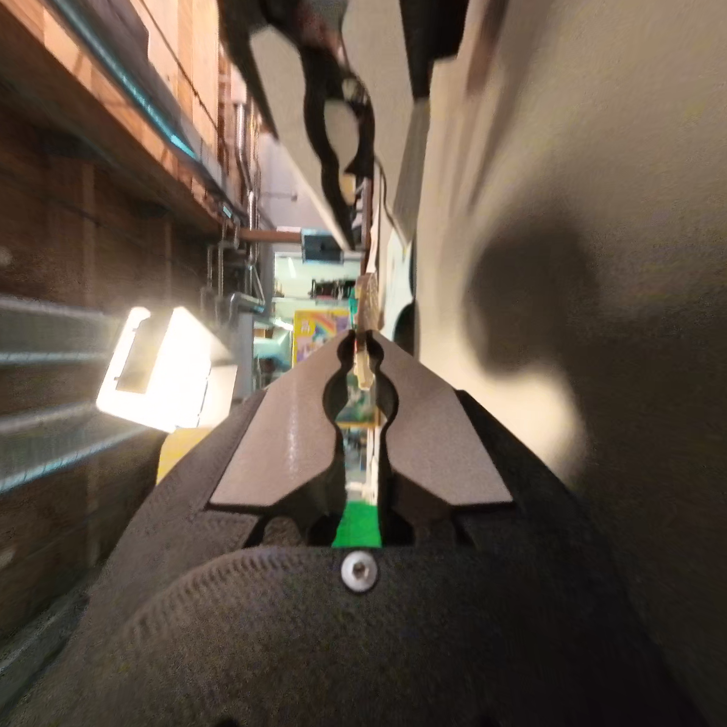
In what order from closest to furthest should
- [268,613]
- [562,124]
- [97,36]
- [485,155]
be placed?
[268,613], [562,124], [485,155], [97,36]

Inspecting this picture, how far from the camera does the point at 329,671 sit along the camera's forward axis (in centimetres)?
4.0

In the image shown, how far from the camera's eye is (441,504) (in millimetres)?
64

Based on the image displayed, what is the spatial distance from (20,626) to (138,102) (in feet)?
14.375

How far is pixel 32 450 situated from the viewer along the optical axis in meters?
1.918

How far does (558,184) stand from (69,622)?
353.9 cm

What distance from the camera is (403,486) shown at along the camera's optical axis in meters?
0.069

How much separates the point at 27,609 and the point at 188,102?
5845mm

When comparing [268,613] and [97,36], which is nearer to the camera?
[268,613]

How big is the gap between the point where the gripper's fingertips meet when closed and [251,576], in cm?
11.6

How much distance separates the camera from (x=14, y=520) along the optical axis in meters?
2.256

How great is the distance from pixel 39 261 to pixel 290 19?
3.826 m

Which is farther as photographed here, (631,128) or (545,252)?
(545,252)

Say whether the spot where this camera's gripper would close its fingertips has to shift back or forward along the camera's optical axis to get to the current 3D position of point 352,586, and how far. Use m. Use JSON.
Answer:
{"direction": "back", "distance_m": 0.103}

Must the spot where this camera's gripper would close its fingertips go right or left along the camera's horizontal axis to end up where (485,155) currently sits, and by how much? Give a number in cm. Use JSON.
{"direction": "right", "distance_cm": 5.2}

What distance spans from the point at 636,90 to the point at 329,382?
0.098m

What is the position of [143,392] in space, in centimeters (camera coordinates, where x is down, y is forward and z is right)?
(5.0, 52.1, -37.6)

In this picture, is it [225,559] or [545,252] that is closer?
[225,559]

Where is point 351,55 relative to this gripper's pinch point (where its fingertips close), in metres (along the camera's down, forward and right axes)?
(-0.108, -0.030, -0.005)

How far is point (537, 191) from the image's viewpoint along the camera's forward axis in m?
0.094

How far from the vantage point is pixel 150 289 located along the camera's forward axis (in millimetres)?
3935

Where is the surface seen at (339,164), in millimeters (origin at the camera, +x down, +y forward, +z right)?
(-108, 165, -13)

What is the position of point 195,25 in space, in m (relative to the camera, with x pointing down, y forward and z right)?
(-5.143, 4.642, -2.556)

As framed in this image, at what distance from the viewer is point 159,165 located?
3.356m

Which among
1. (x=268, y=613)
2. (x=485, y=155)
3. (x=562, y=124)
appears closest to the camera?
(x=268, y=613)

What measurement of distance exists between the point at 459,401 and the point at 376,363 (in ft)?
0.145

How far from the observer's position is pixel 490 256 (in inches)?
4.89
